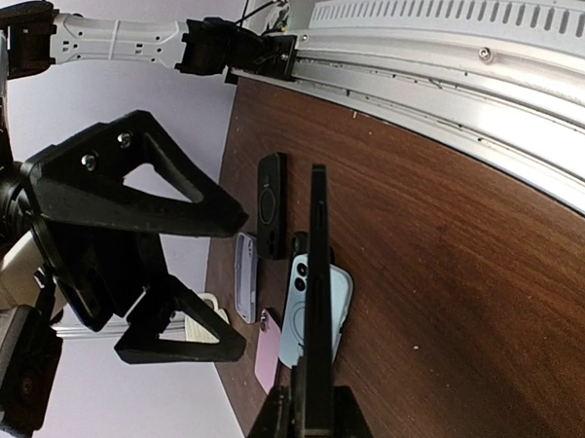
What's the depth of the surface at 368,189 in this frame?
30.2 cm

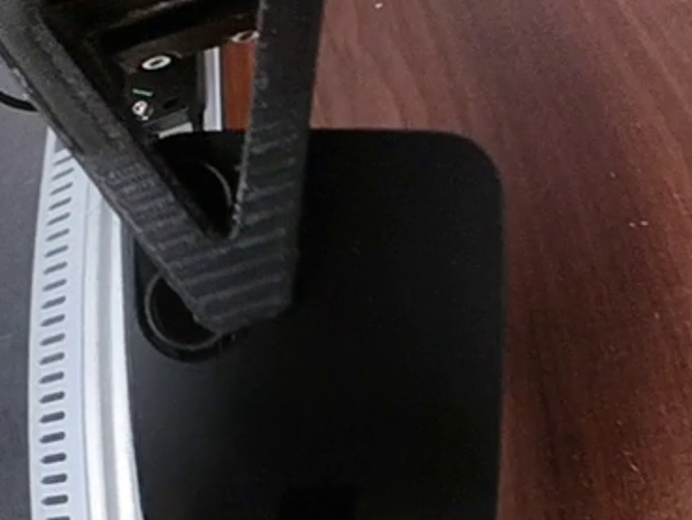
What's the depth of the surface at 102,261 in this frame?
33.5 cm

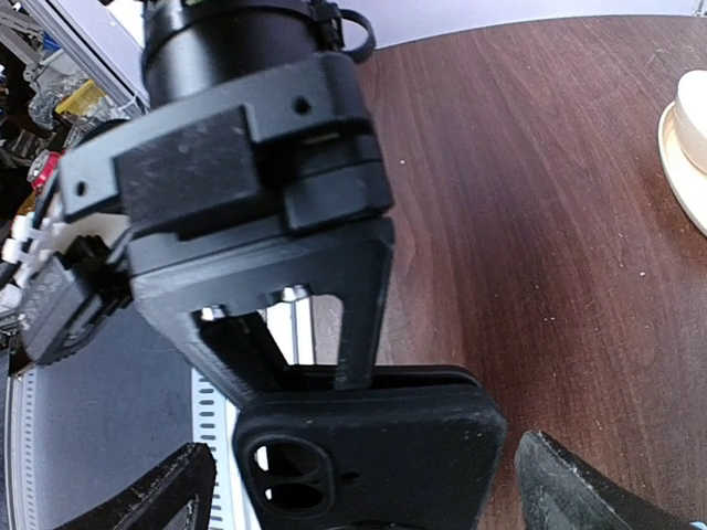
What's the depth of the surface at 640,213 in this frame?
27.0 cm

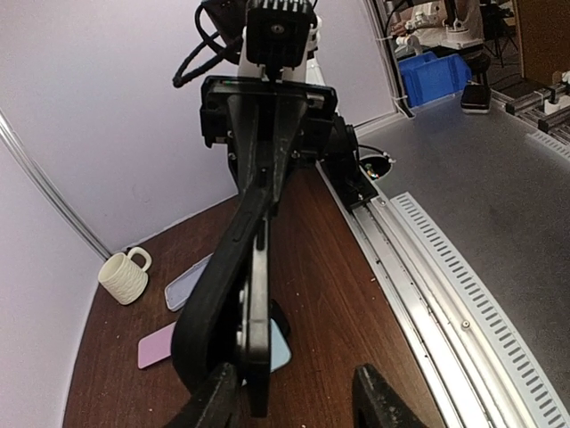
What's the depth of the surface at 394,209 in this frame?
51.1 cm

